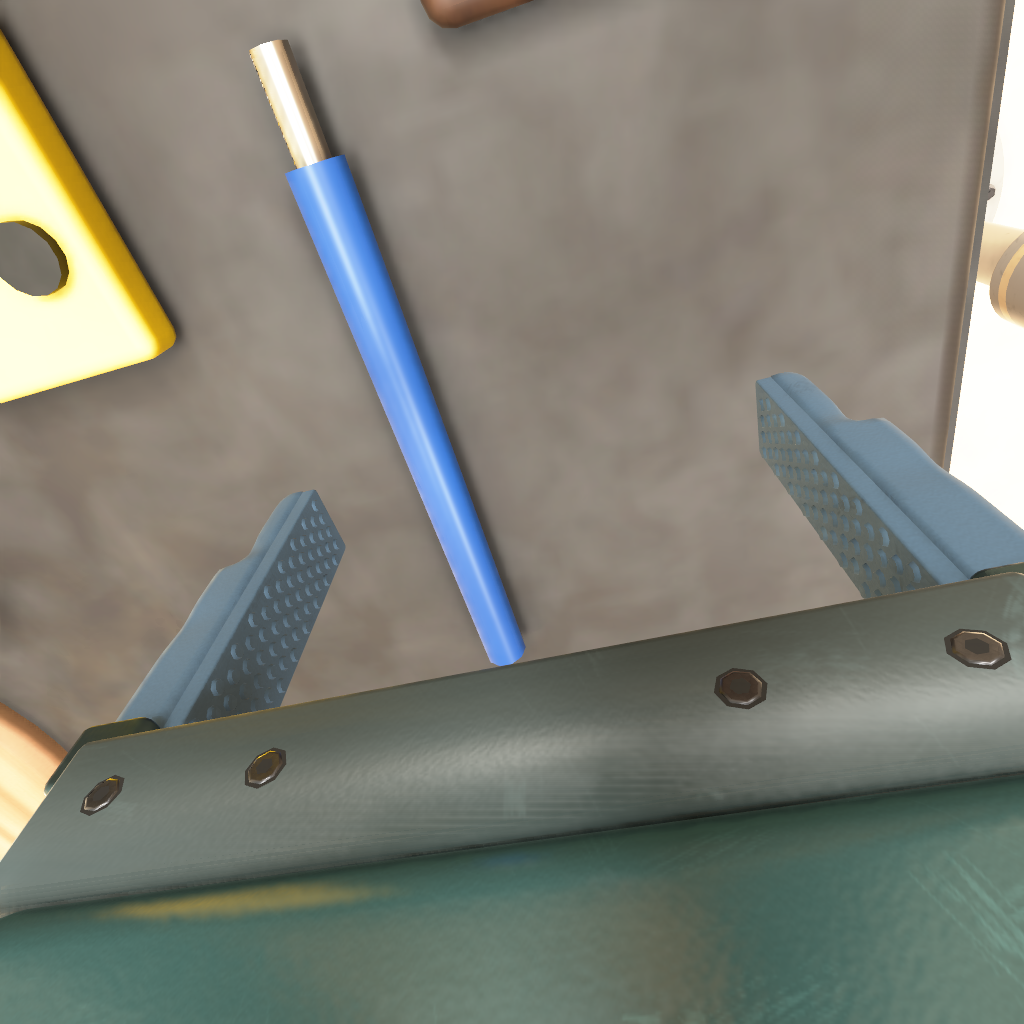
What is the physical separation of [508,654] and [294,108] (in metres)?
0.228

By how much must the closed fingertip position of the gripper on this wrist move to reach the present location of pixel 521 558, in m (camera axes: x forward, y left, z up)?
(0.129, 0.001, -0.032)

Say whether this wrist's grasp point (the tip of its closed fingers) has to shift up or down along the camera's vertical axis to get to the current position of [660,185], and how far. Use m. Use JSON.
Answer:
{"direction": "up", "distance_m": 0.097}

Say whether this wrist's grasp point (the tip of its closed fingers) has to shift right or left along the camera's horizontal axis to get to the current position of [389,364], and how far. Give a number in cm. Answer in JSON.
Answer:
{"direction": "left", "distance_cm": 4.8}

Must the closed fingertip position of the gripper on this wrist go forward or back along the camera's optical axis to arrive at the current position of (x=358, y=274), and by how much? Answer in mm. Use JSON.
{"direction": "forward", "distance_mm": 42}

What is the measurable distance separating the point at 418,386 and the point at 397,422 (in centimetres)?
1.6

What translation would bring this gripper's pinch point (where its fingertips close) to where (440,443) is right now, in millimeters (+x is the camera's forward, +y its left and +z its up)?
(79, 33, 16)

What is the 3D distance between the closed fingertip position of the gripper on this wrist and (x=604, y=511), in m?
0.120

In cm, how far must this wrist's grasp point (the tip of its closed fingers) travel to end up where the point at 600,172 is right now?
11.1

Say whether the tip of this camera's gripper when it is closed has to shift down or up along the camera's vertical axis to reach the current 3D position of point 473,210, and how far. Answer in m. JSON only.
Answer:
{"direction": "up", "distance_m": 0.091}

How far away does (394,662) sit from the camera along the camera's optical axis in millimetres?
322

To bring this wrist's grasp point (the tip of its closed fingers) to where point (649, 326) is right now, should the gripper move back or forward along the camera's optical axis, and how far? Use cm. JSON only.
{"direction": "forward", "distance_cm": 6.9}

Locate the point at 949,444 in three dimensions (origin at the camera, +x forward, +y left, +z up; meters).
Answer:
(0.277, -0.202, 0.031)

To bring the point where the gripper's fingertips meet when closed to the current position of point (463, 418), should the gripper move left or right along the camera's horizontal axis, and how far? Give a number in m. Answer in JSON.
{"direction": "left", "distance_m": 0.025}

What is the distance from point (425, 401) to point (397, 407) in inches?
0.42

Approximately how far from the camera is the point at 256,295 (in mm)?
218

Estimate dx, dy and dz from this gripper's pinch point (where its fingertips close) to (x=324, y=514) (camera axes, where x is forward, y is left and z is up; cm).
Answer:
(0.4, 5.4, -1.1)

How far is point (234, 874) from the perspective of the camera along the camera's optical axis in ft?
0.186

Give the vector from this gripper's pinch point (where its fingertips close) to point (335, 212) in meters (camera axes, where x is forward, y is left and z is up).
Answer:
(0.032, 0.060, 0.082)

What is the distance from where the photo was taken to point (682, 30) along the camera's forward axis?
0.174 m
